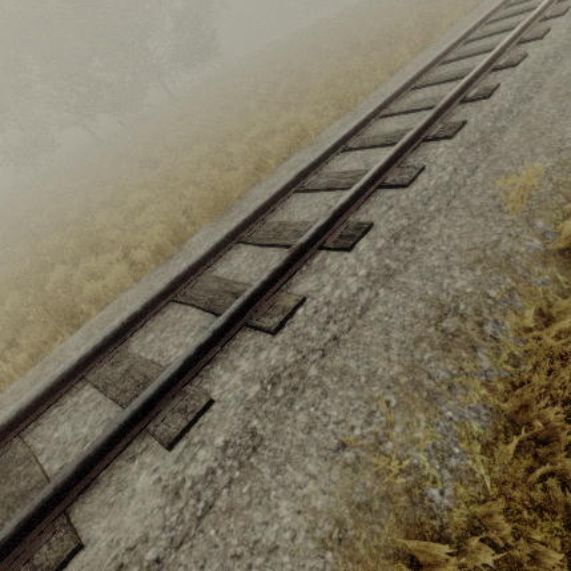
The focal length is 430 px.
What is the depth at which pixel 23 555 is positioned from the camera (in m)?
3.18

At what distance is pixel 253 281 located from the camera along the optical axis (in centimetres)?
487

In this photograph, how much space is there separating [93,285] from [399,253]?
539 cm

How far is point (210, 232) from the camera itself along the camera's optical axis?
7207 mm

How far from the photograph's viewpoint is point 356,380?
323cm

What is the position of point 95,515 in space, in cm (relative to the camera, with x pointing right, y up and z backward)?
(-132, -162, -323)

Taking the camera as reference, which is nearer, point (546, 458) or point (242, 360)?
point (546, 458)

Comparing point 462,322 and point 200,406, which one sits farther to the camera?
point 200,406

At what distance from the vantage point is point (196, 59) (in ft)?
110

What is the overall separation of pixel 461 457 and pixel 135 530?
7.17 ft

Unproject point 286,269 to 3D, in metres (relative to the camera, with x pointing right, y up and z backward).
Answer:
(0.03, 0.17, -4.48)

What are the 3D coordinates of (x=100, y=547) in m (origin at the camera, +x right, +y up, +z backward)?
(-1.19, -1.71, -2.98)

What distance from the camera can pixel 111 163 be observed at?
19.7 meters

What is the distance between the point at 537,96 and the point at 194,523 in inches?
257

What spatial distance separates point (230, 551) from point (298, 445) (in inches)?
29.0

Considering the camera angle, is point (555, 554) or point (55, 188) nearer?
point (555, 554)

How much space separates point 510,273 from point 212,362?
274 cm

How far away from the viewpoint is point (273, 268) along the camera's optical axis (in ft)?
14.4

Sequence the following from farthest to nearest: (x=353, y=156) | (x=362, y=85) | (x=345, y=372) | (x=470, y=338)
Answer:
(x=362, y=85)
(x=353, y=156)
(x=345, y=372)
(x=470, y=338)

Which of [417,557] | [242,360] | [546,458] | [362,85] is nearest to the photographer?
[417,557]

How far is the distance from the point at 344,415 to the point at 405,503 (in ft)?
2.29

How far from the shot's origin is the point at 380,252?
4.21 metres

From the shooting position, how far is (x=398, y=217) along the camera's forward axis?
4519 millimetres
